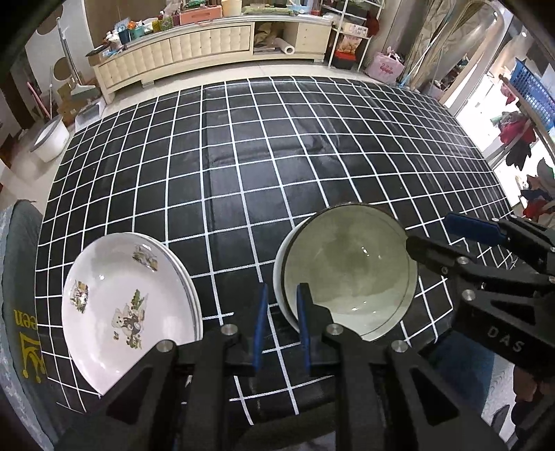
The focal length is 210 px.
Input: Is point [359, 66] nearer to the point the photo was taken from than the white grid at pixel [295, 156]?
Output: No.
Input: Where along the depth axis is point [382, 244], counting from the camera, in inches? No need to be exact. Just the number.
Output: 6
Input: Give an estimate of the distance between the white grid at pixel [295, 156] and point [175, 215]. (in inches) No need to be exact. Just the number.
Output: 7
